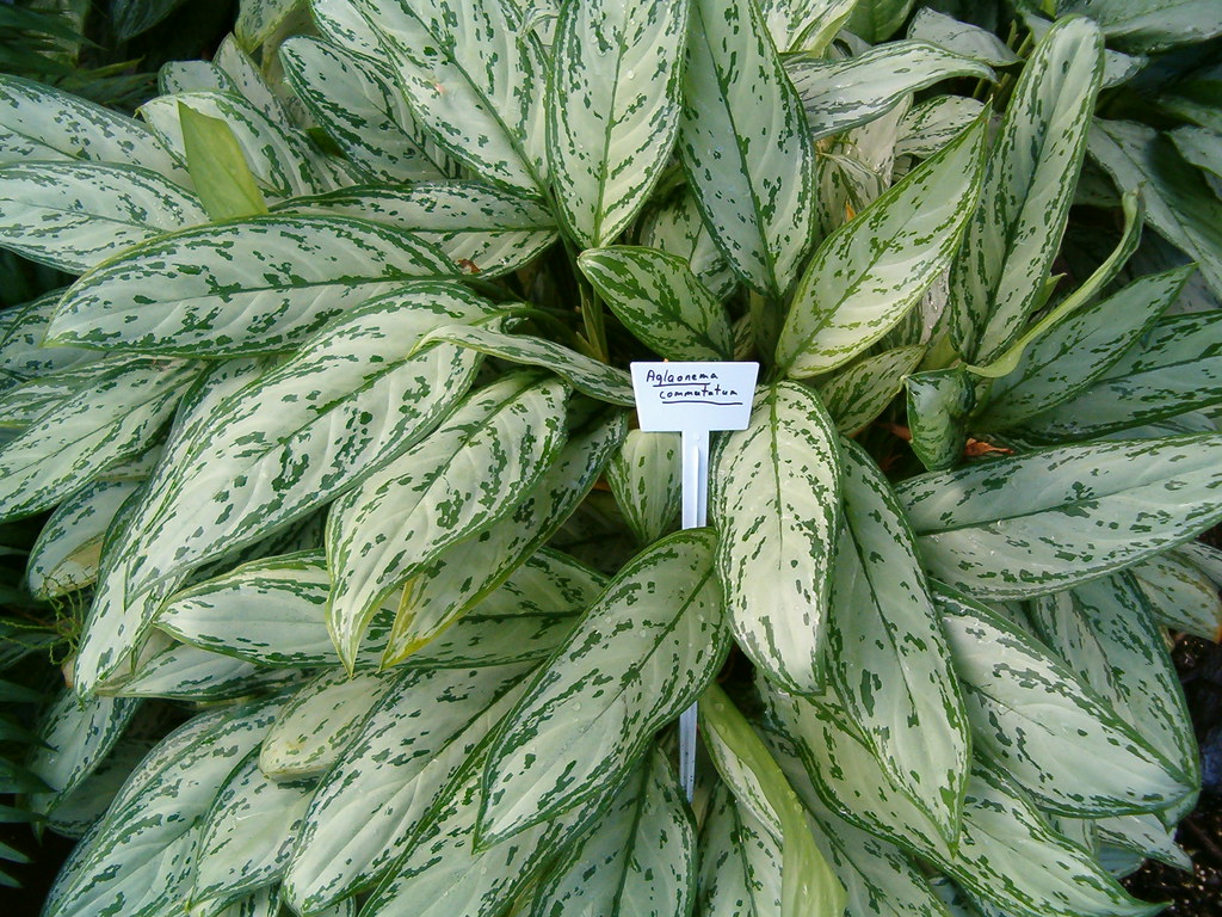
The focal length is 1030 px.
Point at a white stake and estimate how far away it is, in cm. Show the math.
Location: (695, 420)
Edge pixels: (687, 795), (695, 365)
Size in pixels = sqrt((695 - 687)^2 + (795 - 365)^2) = 430 px
Physical size: about 22.0 cm
Depth = focal length * physical size / size in pixels = 1030 * 22.0 / 430 = 52.7 cm
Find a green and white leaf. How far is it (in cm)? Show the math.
Location: (239, 287)
Edge pixels: (51, 322), (437, 250)
Size in pixels = sqrt((437 - 51)^2 + (322 - 250)^2) = 393 px
Physical size: about 21.2 cm
Depth = focal length * physical size / size in pixels = 1030 * 21.2 / 393 = 55.6 cm
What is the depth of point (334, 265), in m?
0.586
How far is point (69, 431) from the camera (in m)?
0.701
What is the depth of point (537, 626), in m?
0.610
